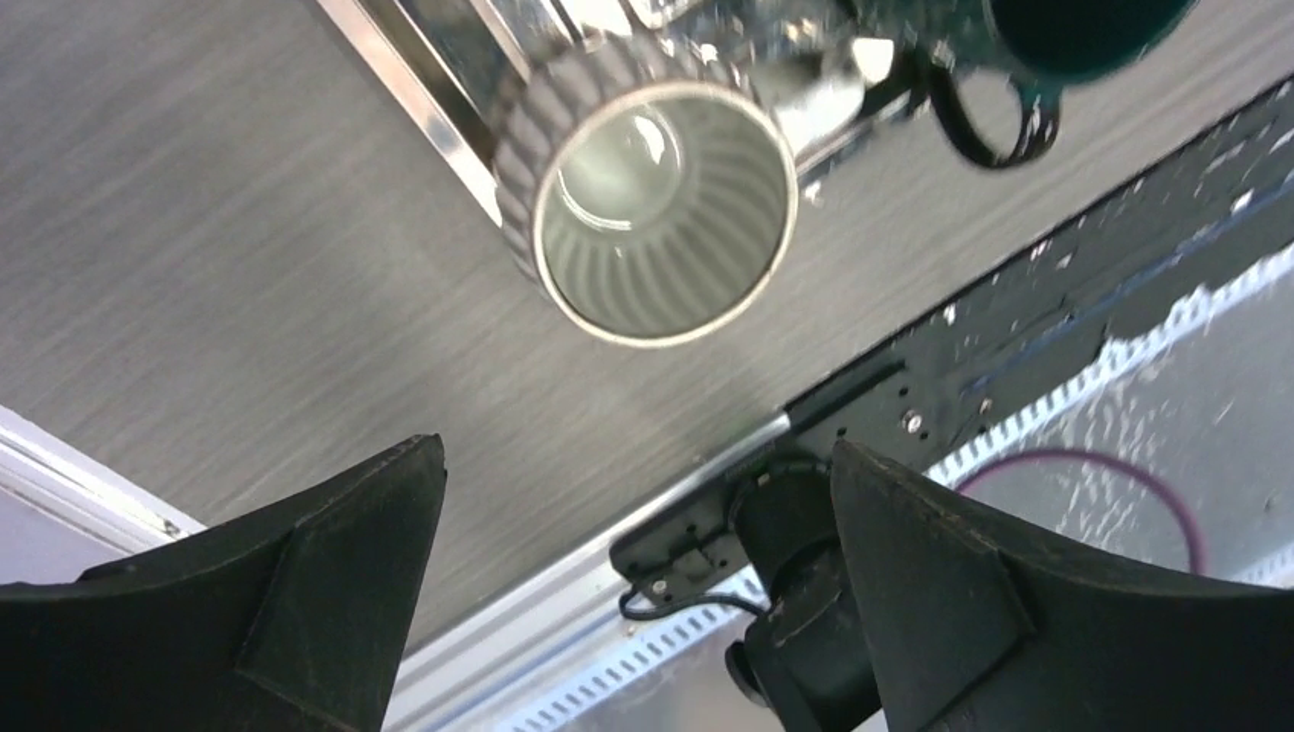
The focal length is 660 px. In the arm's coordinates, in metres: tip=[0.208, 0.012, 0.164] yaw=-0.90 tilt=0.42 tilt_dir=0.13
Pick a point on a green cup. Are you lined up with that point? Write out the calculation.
Green cup: pixel (1058, 44)
Where the gripper would land: (585, 308)
Gap right in the picture ≈ 0.161 m
Gap up in the picture ≈ 0.076 m
Picture right, in the arm's axes = (cos(yaw), sin(yaw)) = (cos(-0.90), sin(-0.90)) = (0.622, -0.783)
Picture up, in the arm's axes = (-sin(yaw), cos(yaw)) = (0.783, 0.622)
Move = gap right × picture right + gap up × picture up = 0.161 × (0.622, -0.783) + 0.076 × (0.783, 0.622) = (0.160, -0.079) m
Target = tip + move = (0.208, 0.012) + (0.160, -0.079) = (0.368, -0.067) m
Length of the move = √(0.160² + (-0.079)²) = 0.178 m
Lined up (within 0.02 m)? 0.178 ≥ 0.02, so no
